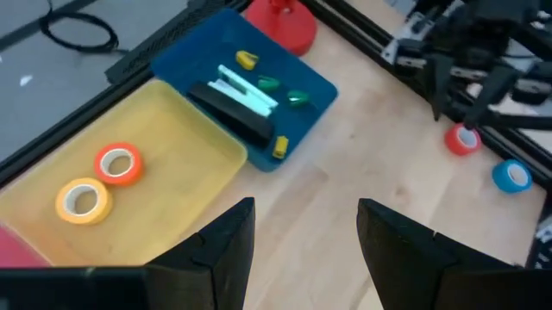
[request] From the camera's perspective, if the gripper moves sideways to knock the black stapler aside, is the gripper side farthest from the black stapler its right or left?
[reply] right
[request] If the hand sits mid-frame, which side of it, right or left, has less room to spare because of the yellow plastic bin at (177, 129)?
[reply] left
